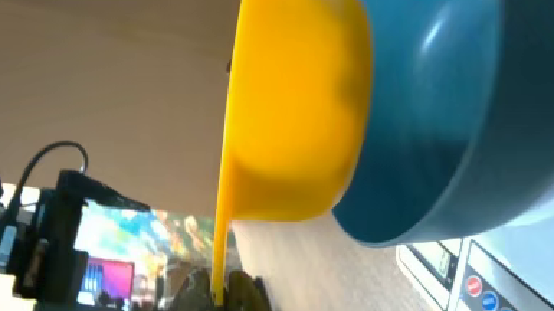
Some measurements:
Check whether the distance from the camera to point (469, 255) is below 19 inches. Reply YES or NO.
YES

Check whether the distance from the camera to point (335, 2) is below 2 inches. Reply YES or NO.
NO

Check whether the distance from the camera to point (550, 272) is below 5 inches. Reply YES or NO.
NO

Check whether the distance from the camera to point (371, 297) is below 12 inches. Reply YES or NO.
NO

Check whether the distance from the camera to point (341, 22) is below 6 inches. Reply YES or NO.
YES

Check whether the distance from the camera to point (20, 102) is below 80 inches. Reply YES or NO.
YES

